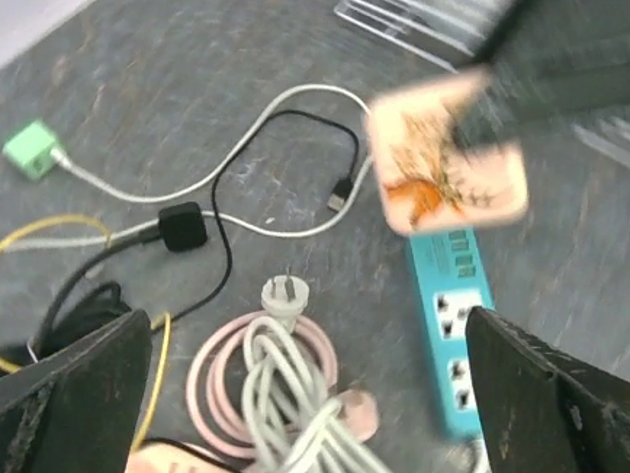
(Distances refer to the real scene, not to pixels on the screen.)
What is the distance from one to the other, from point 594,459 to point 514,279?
379mm

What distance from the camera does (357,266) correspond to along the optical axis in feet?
1.497

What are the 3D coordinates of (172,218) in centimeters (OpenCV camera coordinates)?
(-11.2, -1.4, 44.9)

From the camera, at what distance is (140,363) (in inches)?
5.39

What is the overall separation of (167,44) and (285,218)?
25.4cm

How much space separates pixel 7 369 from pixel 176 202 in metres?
0.186

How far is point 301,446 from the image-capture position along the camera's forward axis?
31.8 centimetres

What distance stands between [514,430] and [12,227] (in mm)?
495

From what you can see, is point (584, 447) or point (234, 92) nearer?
point (584, 447)

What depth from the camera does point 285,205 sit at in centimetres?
49.0

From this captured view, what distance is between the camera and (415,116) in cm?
21.6

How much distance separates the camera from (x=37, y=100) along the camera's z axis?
573 millimetres

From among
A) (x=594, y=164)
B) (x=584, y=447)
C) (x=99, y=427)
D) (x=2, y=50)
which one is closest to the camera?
(x=584, y=447)

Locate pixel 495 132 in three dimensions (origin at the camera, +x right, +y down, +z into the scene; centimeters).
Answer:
(6.4, -3.7, 20.3)

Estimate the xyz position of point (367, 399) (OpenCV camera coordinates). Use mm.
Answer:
(36, 111, 383)

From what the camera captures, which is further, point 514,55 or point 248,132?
point 248,132

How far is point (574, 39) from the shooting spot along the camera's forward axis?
0.623 ft

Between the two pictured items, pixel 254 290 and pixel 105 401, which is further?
pixel 254 290

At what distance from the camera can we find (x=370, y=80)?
0.553 meters

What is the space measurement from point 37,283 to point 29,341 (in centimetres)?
7.3

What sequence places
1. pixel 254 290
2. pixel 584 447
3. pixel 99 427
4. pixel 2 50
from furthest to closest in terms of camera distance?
pixel 2 50, pixel 254 290, pixel 99 427, pixel 584 447

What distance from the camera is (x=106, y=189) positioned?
49.2 cm

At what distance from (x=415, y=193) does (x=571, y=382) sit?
139mm
